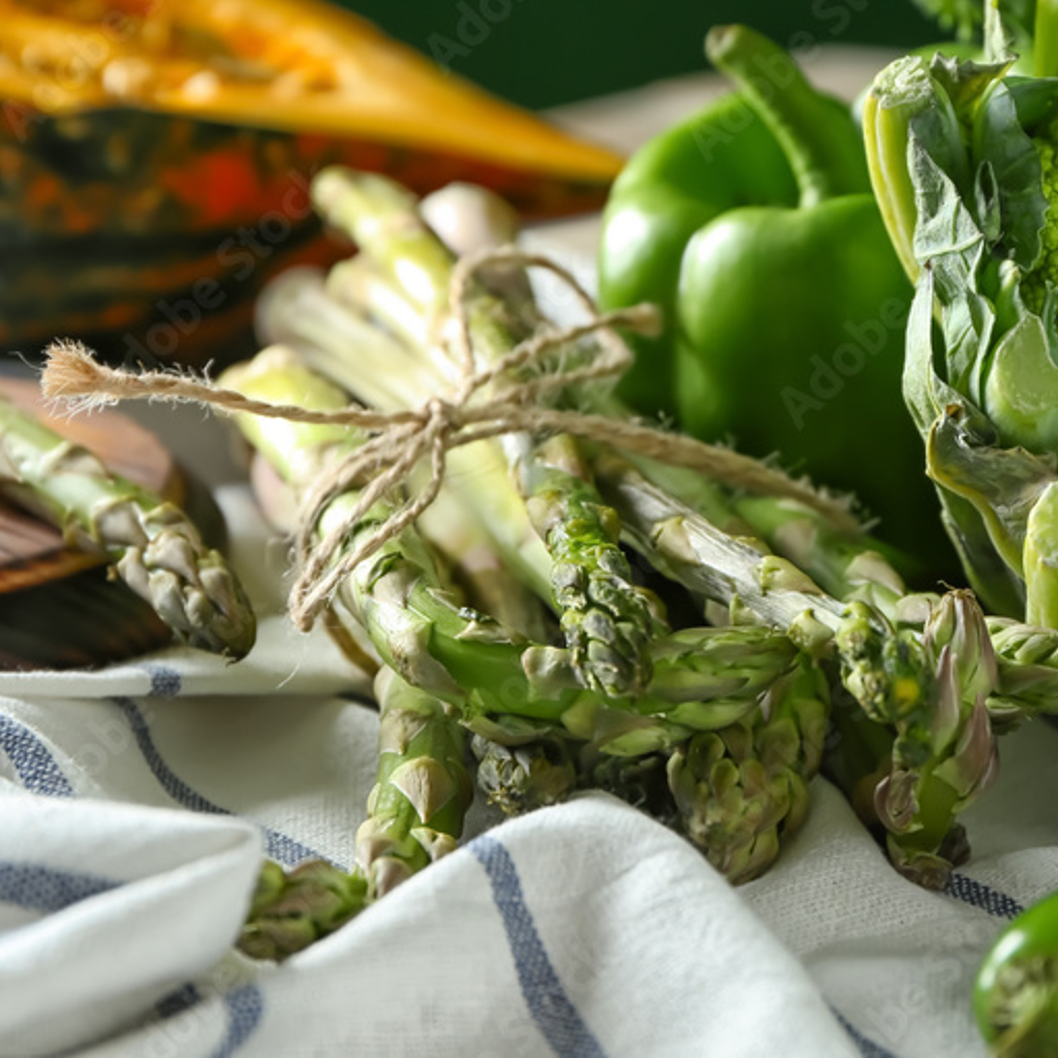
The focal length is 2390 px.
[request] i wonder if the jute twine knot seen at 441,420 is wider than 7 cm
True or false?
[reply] False.
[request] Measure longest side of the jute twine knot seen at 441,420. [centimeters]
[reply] Approximately 13.5 cm.
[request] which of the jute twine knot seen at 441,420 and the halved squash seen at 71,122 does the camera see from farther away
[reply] The halved squash.
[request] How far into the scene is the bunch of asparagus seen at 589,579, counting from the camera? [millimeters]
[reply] Approximately 355 mm.
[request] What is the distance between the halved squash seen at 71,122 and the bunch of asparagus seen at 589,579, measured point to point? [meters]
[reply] Approximately 0.220 m.
